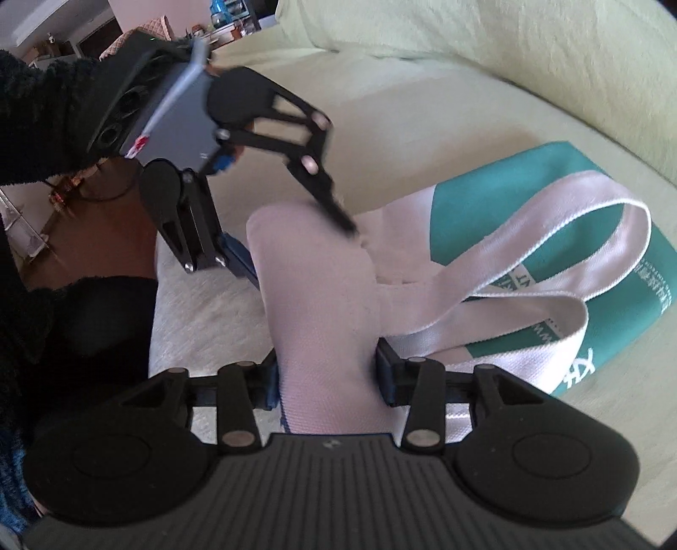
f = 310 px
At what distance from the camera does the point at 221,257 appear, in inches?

Roughly 6.6 inches from the viewpoint.

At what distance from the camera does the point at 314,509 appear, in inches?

Roughly 1.6 inches from the viewpoint.

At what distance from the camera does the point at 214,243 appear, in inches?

Roughly 6.5 inches from the viewpoint.

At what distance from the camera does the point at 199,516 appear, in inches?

Roughly 1.4 inches from the viewpoint.

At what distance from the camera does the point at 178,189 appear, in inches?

Roughly 6.1 inches from the viewpoint.

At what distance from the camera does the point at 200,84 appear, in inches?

Roughly 5.4 inches from the viewpoint.

